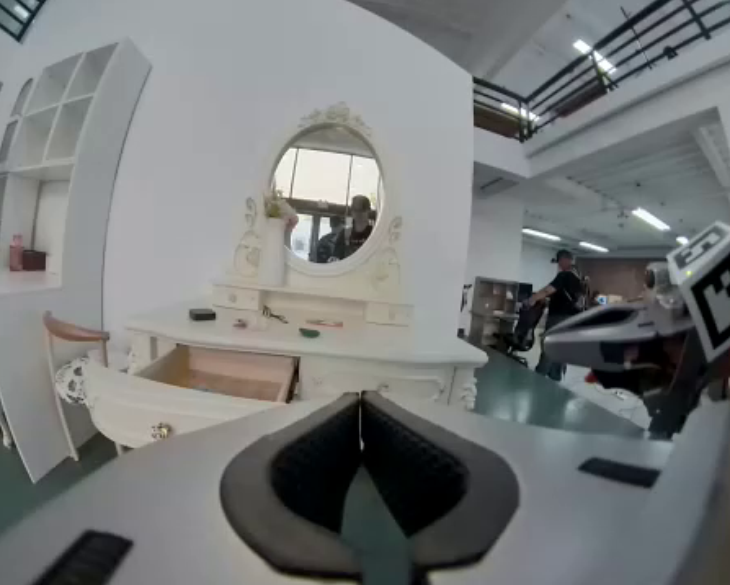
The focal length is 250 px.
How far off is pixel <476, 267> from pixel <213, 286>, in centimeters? 398.9 cm
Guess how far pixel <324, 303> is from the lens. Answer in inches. 36.6 in
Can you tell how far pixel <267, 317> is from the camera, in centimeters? 73.7 cm
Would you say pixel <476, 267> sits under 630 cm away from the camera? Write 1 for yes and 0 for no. 1
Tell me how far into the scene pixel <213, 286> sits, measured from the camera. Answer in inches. 30.5 in
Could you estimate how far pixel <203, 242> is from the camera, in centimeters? 86.7 cm
